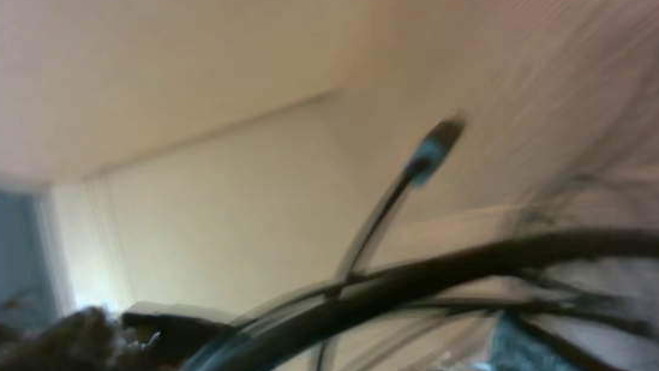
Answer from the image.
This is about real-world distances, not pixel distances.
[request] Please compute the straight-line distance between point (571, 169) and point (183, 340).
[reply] 34.4 centimeters.
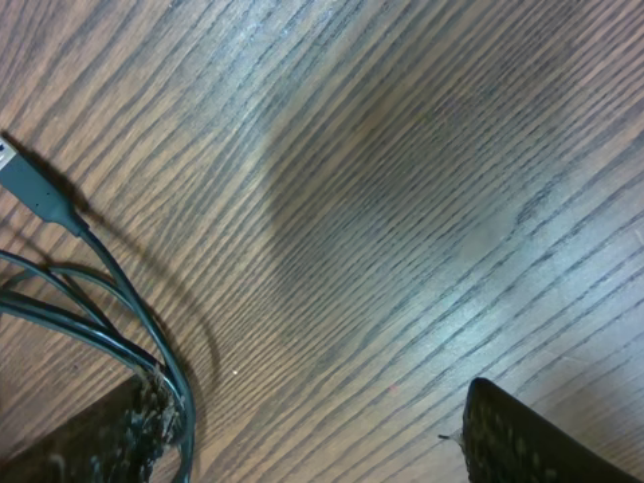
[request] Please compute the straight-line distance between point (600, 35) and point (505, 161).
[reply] 4.6 centimeters.
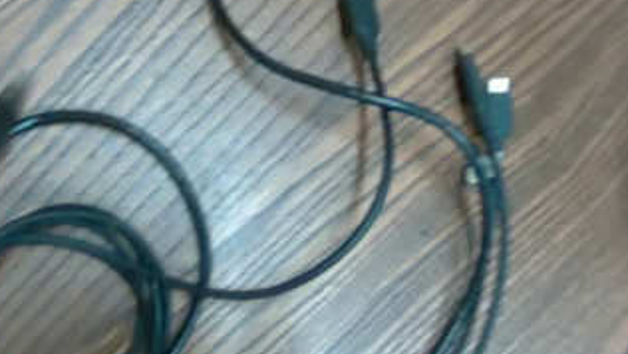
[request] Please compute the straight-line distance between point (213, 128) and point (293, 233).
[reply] 5.7 centimeters.
